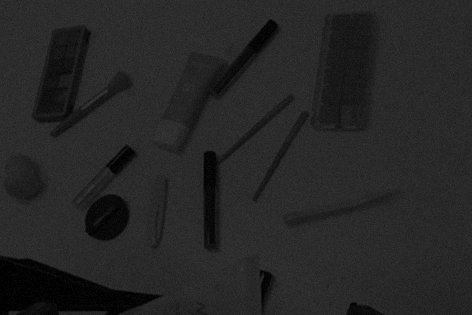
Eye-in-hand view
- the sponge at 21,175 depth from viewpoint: 61.1 cm
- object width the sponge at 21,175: 4.1 cm
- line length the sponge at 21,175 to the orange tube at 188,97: 20.9 cm
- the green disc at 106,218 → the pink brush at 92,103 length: 15.1 cm
